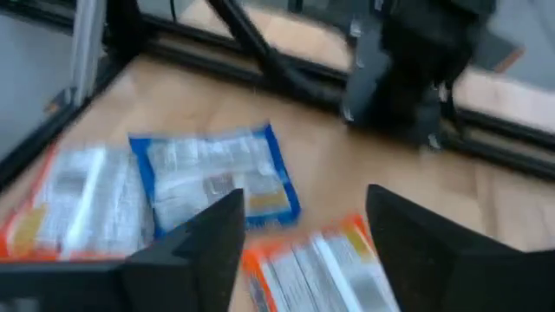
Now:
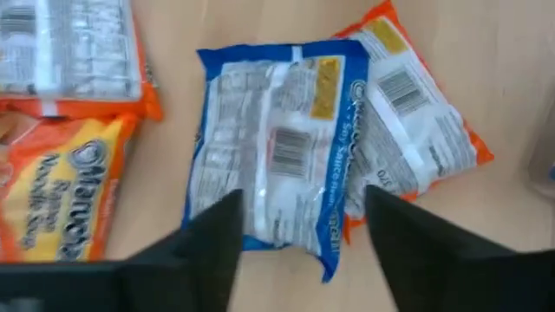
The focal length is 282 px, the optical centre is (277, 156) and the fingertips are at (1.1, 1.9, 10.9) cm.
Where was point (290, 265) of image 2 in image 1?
out of view
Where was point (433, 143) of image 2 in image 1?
out of view
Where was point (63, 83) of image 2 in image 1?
[88, 244]
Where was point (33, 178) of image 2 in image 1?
out of view
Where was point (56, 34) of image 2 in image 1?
[97, 200]
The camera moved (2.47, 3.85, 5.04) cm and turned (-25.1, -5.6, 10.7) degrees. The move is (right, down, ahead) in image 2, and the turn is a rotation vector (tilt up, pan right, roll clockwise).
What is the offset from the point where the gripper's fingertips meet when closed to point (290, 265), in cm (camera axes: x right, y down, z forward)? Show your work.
Match in image 1: out of view, so can't triangulate
Depth ~ 20.1 cm
Right of the camera = (x - centre x) * depth / focal length = (290 - 277) * 20.1 / 282 = 0.9 cm
Down from the camera = (y - centre y) * depth / focal length = (265 - 156) * 20.1 / 282 = 7.8 cm
Offset = (right, down, depth) - fingertips = (0.9, 7.8, 20.1) - (1.1, 1.9, 10.9) = (-0.2, 5.9, 9.2) cm
Is that point where the fingertips would close? no
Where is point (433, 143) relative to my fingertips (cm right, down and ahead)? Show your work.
Match in image 1: out of view, so can't triangulate
Depth ~ 17.6 cm
Right of the camera = (x - centre x) * depth / focal length = (433 - 277) * 17.6 / 282 = 9.7 cm
Down from the camera = (y - centre y) * depth / focal length = (143 - 156) * 17.6 / 282 = -0.8 cm
Offset = (right, down, depth) - fingertips = (9.7, -0.8, 17.6) - (1.1, 1.9, 10.9) = (8.6, -2.7, 6.7) cm
Is that point where the fingertips would close? no
